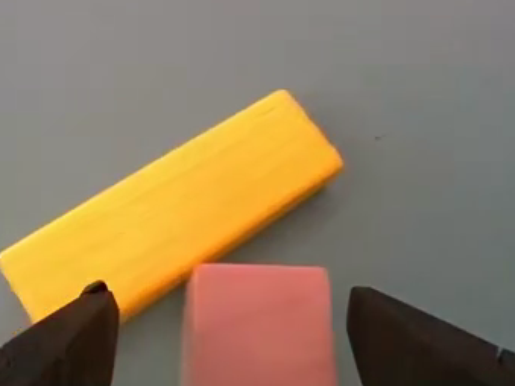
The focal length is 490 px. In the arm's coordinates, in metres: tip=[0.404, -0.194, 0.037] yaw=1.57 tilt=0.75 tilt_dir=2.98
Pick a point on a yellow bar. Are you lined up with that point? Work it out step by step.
Yellow bar: pixel (172, 204)
Going straight down, the gripper lands at: (236, 306)
Error right in the image ~ -0.013 m
Error up in the image ~ 0.027 m
Image right, in the arm's axes = (cos(yaw), sin(yaw)) = (cos(1.57), sin(1.57)) = (0.001, 1.000)
Image up, in the arm's axes = (-sin(yaw), cos(yaw)) = (-1.000, 0.001)
Move = error right * image right + error up * image up = -0.013 * (0.001, 1.000) + 0.027 * (-1.000, 0.001) = (-0.027, -0.013) m
Goal = tip + move = (0.404, -0.194) + (-0.027, -0.013) = (0.377, -0.207) m
Length of the move = sqrt((-0.027)**2 + (-0.013)**2) = 0.030 m
Lined up (within 0.02 m)? 0.030 >= 0.02, so no
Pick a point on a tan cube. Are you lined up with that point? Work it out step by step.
Tan cube: pixel (257, 333)
Going straight down, the gripper lands at: (236, 306)
Error right in the image ~ 0.004 m
Error up in the image ~ -0.006 m
Image right, in the arm's axes = (cos(yaw), sin(yaw)) = (cos(1.57), sin(1.57)) = (0.001, 1.000)
Image up, in the arm's axes = (-sin(yaw), cos(yaw)) = (-1.000, 0.001)
Move = error right * image right + error up * image up = 0.004 * (0.001, 1.000) + (-0.006) * (-1.000, 0.001) = (0.006, 0.004) m
Goal = tip + move = (0.404, -0.194) + (0.006, 0.004) = (0.410, -0.190) m
Length of the move = sqrt(0.006**2 + 0.004**2) = 0.007 m
Lined up (within 0.02 m)? 0.007 < 0.02, so yes
